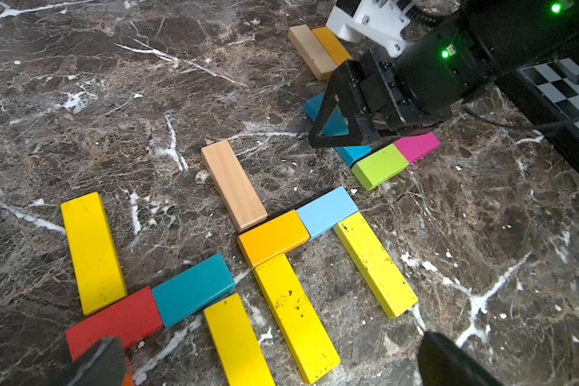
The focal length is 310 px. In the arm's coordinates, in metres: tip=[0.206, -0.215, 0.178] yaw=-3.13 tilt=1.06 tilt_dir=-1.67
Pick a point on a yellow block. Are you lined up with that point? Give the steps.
Yellow block: at (248, 376)
Where the gripper would land if lowered vertically: (229, 370)
Gap right in the picture ~ 0.015 m
Gap up in the picture ~ -0.003 m
Picture right, in the arm's axes = (cos(yaw), sin(yaw)) = (cos(-3.13), sin(-3.13)) = (-1.000, -0.012)
Picture up, in the arm's axes = (-sin(yaw), cos(yaw)) = (0.012, -1.000)
Move = gap right * picture right + gap up * picture up = 0.015 * (-1.000, -0.012) + (-0.003) * (0.012, -1.000) = (-0.015, 0.003) m
Target = tip + move = (0.206, -0.215) + (-0.015, 0.003) = (0.191, -0.212) m
Distance to move = sqrt((-0.015)**2 + 0.003**2) = 0.015 m
Lined up (within 0.02 m)? 0.015 < 0.02, so yes
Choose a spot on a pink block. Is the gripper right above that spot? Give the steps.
Pink block: at (415, 146)
Where the gripper would land if lowered vertically: (229, 370)
Gap right in the picture ~ 0.206 m
Gap up in the picture ~ 0.213 m
Picture right, in the arm's axes = (cos(yaw), sin(yaw)) = (cos(-3.13), sin(-3.13)) = (-1.000, -0.012)
Picture up, in the arm's axes = (-sin(yaw), cos(yaw)) = (0.012, -1.000)
Move = gap right * picture right + gap up * picture up = 0.206 * (-1.000, -0.012) + 0.213 * (0.012, -1.000) = (-0.203, -0.215) m
Target = tip + move = (0.206, -0.215) + (-0.203, -0.215) = (0.003, -0.430) m
Distance to move = sqrt((-0.203)**2 + (-0.215)**2) = 0.296 m
Lined up (within 0.02 m)? 0.296 >= 0.02, so no
